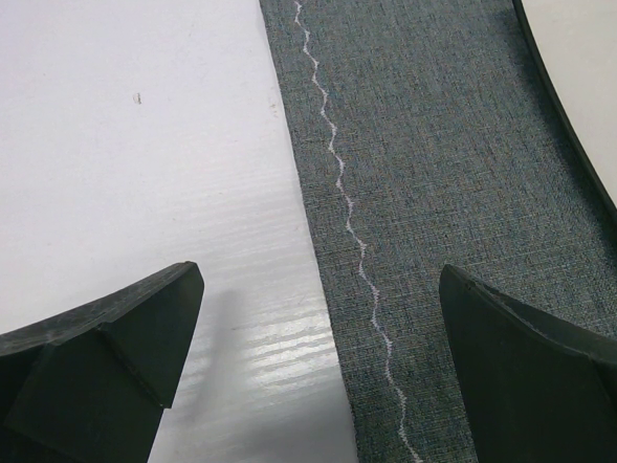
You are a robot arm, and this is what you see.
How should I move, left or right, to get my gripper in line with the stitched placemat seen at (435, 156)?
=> right
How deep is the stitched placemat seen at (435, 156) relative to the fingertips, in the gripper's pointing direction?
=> approximately 74 millimeters
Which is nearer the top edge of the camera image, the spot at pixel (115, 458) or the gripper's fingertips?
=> the gripper's fingertips
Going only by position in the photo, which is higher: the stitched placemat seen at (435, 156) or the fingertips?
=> the stitched placemat seen at (435, 156)
